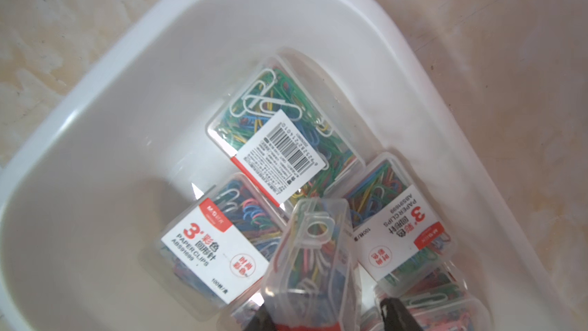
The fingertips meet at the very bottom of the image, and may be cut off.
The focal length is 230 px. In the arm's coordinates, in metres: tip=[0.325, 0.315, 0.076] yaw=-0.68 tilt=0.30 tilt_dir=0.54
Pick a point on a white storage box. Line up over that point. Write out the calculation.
White storage box: at (101, 177)
Going straight down, the gripper lands at: (330, 320)
Error right in the picture ≈ -0.099 m
Error up in the picture ≈ 0.052 m
Picture right, in the arm's axes = (cos(yaw), sin(yaw)) = (cos(-0.68), sin(-0.68)) = (0.778, -0.629)
Picture up, in the arm's axes = (-sin(yaw), cos(yaw)) = (0.629, 0.778)
Move = error right × picture right + error up × picture up = -0.099 × (0.778, -0.629) + 0.052 × (0.629, 0.778) = (-0.044, 0.103) m
Goal = tip + move = (0.325, 0.315) + (-0.044, 0.103) = (0.281, 0.418) m
Distance to move = √((-0.044)² + 0.103²) = 0.112 m
Already lined up (within 0.02 m)? 0.112 ≥ 0.02, so no
